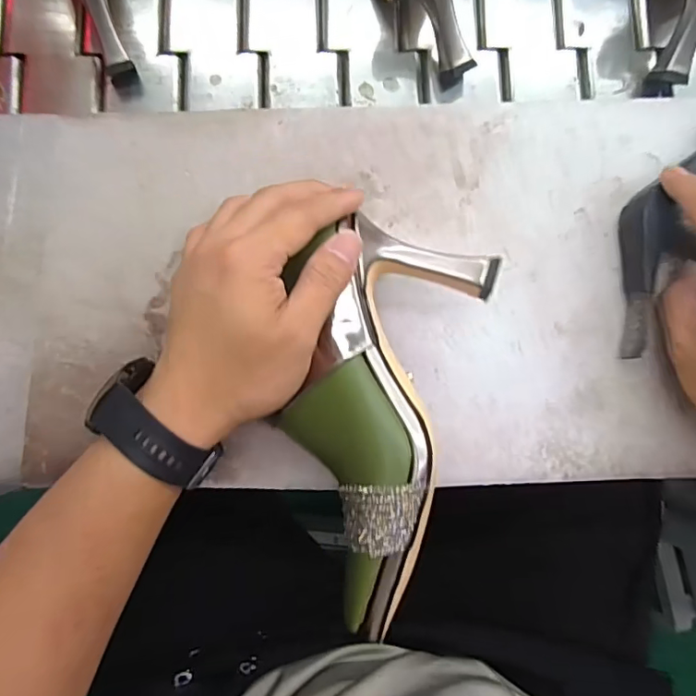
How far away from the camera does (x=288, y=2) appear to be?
1.308ft

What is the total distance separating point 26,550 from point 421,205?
30.0 centimetres

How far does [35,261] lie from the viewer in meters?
0.310

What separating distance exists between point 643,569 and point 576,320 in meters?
0.243

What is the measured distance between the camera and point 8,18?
0.368 m

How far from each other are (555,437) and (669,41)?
0.320 meters

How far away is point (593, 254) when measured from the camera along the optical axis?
14.29 inches

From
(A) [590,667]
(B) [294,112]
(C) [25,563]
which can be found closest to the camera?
(C) [25,563]

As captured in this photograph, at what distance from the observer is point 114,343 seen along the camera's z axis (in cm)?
31.5

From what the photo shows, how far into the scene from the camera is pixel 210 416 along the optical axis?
244 mm

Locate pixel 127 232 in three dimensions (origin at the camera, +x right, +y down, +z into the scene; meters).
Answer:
(-0.146, -0.077, 0.321)

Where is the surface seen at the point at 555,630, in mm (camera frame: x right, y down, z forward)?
(162, 225, 460)

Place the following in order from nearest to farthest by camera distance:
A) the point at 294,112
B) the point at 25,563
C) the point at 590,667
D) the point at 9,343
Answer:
the point at 25,563 < the point at 9,343 < the point at 294,112 < the point at 590,667

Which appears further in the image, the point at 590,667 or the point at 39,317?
the point at 590,667

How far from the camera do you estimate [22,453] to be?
1.003 ft

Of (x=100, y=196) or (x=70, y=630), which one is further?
(x=100, y=196)

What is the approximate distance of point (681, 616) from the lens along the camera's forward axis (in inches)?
40.38

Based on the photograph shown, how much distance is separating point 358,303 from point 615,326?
0.596ft

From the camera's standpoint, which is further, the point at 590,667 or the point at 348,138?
the point at 590,667

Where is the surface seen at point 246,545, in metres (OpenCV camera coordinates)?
(-0.099, 0.185, 0.496)

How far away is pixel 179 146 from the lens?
0.328 meters

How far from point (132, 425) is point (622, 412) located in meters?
0.298

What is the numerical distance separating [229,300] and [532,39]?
356 millimetres
